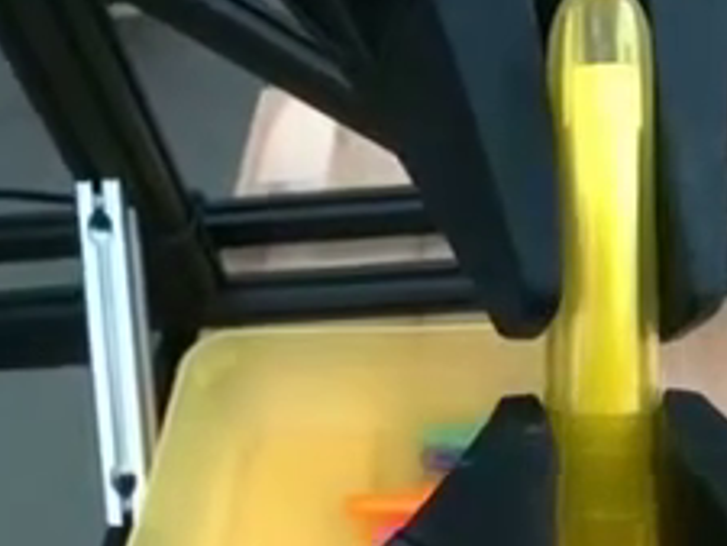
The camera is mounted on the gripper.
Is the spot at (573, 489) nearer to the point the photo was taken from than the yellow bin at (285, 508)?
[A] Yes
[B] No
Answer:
[A] Yes
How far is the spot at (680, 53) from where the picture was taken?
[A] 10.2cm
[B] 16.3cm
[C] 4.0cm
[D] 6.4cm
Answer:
[A] 10.2cm
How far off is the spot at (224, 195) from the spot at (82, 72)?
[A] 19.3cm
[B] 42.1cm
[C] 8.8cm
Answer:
[A] 19.3cm
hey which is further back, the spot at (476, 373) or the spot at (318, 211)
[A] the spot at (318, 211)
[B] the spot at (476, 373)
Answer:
[A] the spot at (318, 211)
